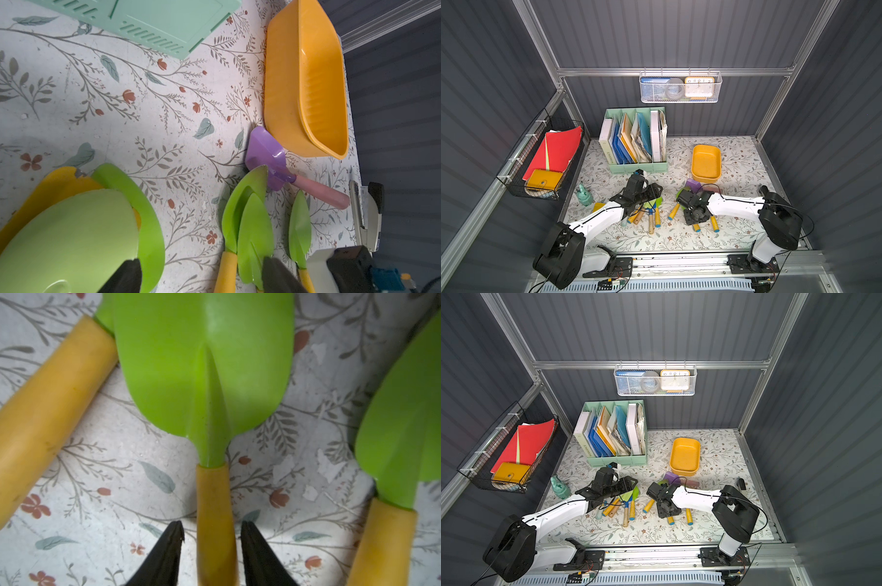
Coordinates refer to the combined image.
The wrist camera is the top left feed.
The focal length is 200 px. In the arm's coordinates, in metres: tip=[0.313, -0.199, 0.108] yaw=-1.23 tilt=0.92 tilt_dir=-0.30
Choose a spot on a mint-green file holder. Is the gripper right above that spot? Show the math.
Mint-green file holder: at (148, 3)
Spot straight below the gripper: (135, 244)
Offset right in the picture ≈ -0.016 m, after correcting for the viewing angle (in raw pixels, the point is right of the landing spot)
Offset up in the picture ≈ 0.167 m
Picture right, in the arm's axes = (cos(yaw), sin(yaw)) = (cos(-1.23), sin(-1.23)) = (0.334, -0.942)
Picture up, in the arm's axes = (-sin(yaw), cos(yaw)) = (0.942, 0.334)
Move = offset right · picture right + offset up · picture up = -0.016 · (0.334, -0.942) + 0.167 · (0.942, 0.334) = (0.152, 0.071) m
Target = tip + move = (0.313, -0.199) + (0.152, 0.071) = (0.465, -0.128) m
Length of the move = √(0.152² + 0.071²) = 0.168 m
Lined up (within 0.02 m)? 0.168 ≥ 0.02, so no
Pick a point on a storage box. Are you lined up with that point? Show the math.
Storage box: at (313, 78)
Spot straight below the gripper: (135, 244)
Offset right in the picture ≈ 0.346 m
Offset up in the picture ≈ 0.260 m
Picture right, in the arm's axes = (cos(yaw), sin(yaw)) = (cos(-1.23), sin(-1.23)) = (0.334, -0.942)
Picture up, in the arm's axes = (-sin(yaw), cos(yaw)) = (0.942, 0.334)
Move = offset right · picture right + offset up · picture up = 0.346 · (0.334, -0.942) + 0.260 · (0.942, 0.334) = (0.360, -0.239) m
Target = tip + move = (0.313, -0.199) + (0.360, -0.239) = (0.673, -0.438) m
Length of the move = √(0.360² + (-0.239)²) = 0.432 m
Lined up (within 0.02 m)? 0.432 ≥ 0.02, so no
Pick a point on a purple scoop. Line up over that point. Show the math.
Purple scoop: at (266, 153)
Spot straight below the gripper: (135, 244)
Offset right in the picture ≈ 0.185 m
Offset up in the picture ≈ 0.095 m
Picture right, in the arm's axes = (cos(yaw), sin(yaw)) = (cos(-1.23), sin(-1.23)) = (0.334, -0.942)
Picture up, in the arm's axes = (-sin(yaw), cos(yaw)) = (0.942, 0.334)
Move = offset right · picture right + offset up · picture up = 0.185 · (0.334, -0.942) + 0.095 · (0.942, 0.334) = (0.151, -0.143) m
Target = tip + move = (0.313, -0.199) + (0.151, -0.143) = (0.464, -0.342) m
Length of the move = √(0.151² + (-0.143)²) = 0.208 m
Lined up before moving (within 0.02 m)? 0.208 ≥ 0.02, so no
